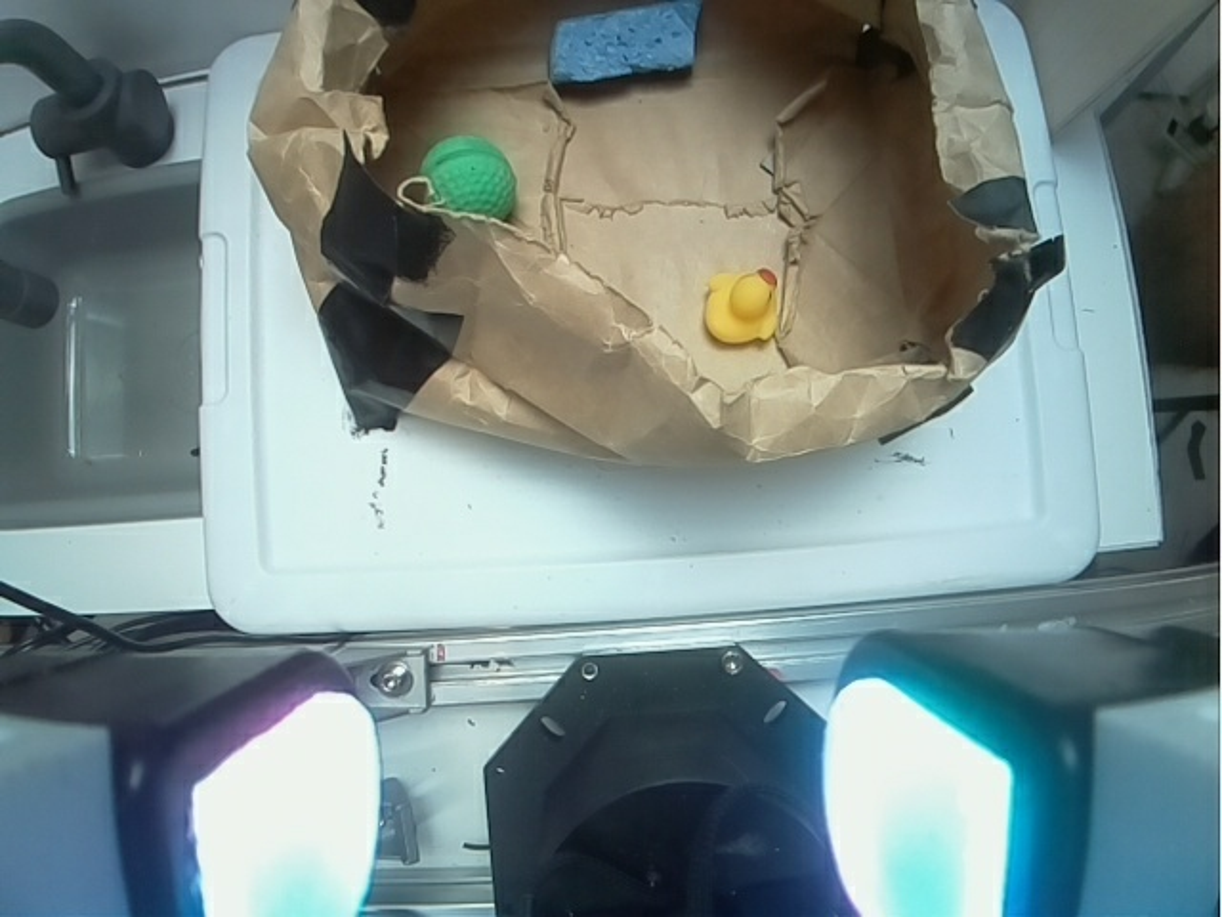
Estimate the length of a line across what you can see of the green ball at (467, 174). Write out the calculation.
True span ≈ 3.9 cm
Edge pixels: (422, 166), (516, 184)
Apparent span = sqrt((516 - 422)^2 + (184 - 166)^2) = 96 px
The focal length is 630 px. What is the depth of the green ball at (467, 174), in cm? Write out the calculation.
Depth = focal length * true span / apparent span = 630 * 3.9 / 96 = 25.6 cm
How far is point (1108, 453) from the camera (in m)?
0.28
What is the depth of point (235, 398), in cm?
29.4
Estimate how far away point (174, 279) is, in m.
0.30
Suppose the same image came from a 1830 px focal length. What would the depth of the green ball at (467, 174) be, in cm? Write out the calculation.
Depth = focal length * true span / apparent span = 1830 * 3.9 / 96 = 74.3 cm
